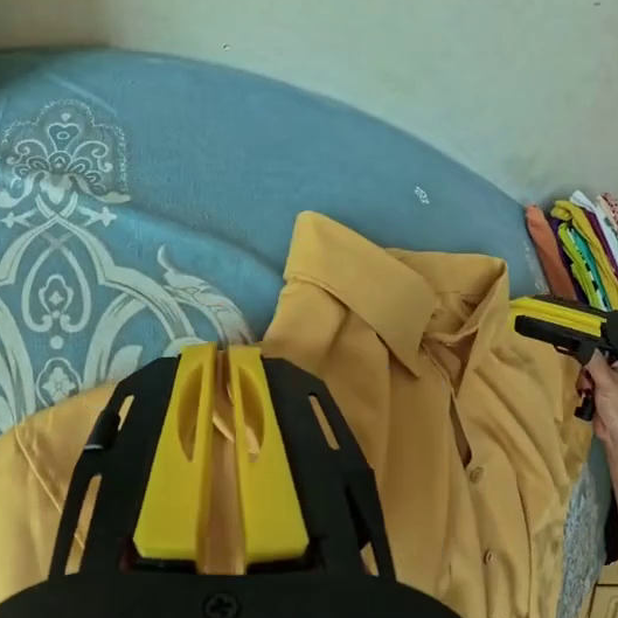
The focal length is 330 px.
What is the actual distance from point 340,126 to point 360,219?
0.153 m

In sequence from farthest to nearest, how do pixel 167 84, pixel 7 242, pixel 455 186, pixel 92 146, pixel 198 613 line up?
1. pixel 455 186
2. pixel 167 84
3. pixel 92 146
4. pixel 7 242
5. pixel 198 613

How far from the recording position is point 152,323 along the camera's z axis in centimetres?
18.7

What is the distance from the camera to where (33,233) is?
16.4cm

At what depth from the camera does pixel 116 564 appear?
0.140ft

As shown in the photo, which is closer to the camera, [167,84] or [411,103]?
[167,84]

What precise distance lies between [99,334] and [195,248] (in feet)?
0.297

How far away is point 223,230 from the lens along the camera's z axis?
0.240m

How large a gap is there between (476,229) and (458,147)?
18.5cm

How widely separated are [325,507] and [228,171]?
0.267 meters

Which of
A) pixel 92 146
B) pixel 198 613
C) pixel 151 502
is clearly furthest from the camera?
pixel 92 146

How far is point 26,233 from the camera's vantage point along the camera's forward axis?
161 millimetres

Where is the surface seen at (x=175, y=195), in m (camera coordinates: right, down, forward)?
(-0.096, -0.089, 0.230)

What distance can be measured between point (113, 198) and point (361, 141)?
314 mm

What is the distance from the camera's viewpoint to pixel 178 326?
195 millimetres

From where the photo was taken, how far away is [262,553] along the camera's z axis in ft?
0.180

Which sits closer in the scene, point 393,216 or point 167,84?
point 167,84

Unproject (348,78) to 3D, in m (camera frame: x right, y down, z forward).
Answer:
(0.072, -0.314, 0.406)

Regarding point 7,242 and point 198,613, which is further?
point 7,242

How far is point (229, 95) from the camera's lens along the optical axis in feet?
1.034

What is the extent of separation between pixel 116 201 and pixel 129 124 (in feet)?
0.302

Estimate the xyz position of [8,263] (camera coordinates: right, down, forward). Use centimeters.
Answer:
(-18.3, -3.7, 14.8)

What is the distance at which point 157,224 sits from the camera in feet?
0.699
